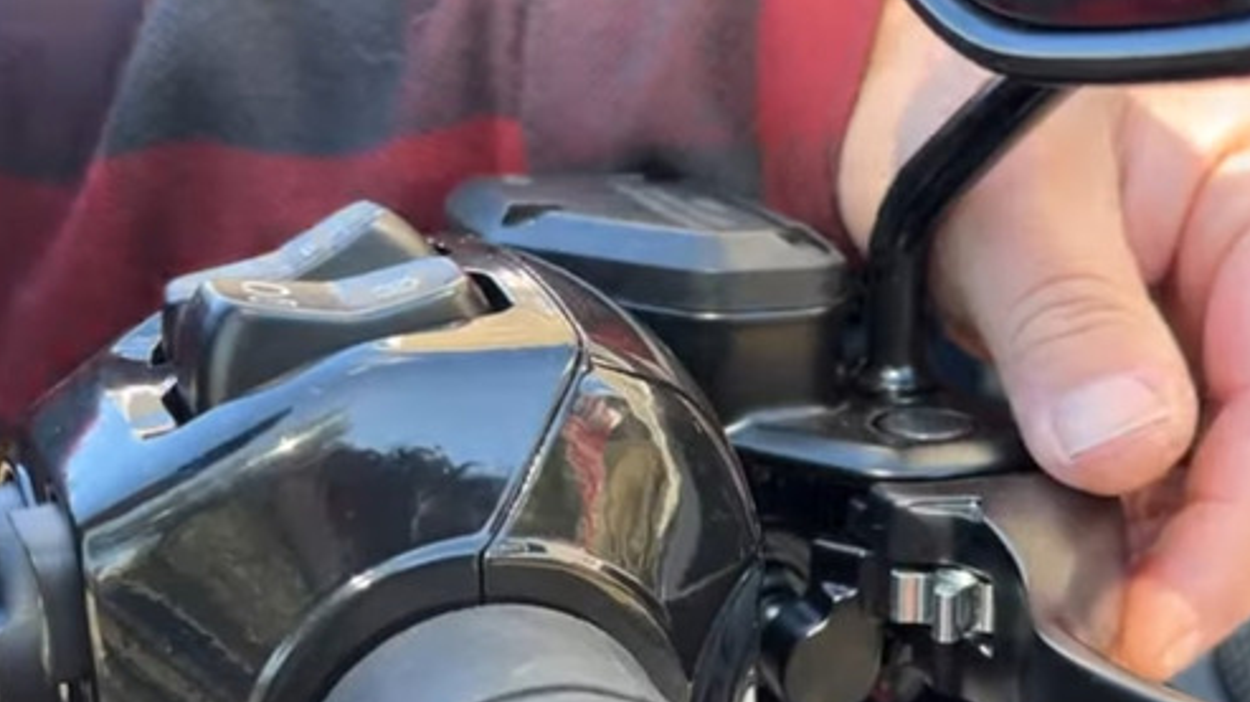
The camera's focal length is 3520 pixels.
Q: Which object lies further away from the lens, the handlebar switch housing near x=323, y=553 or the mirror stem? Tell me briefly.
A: That's the mirror stem.
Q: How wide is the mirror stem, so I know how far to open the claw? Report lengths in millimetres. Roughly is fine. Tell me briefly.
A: That'd be about 10 millimetres.
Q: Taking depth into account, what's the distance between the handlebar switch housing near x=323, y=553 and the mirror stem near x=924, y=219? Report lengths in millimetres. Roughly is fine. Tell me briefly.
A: ~149 millimetres
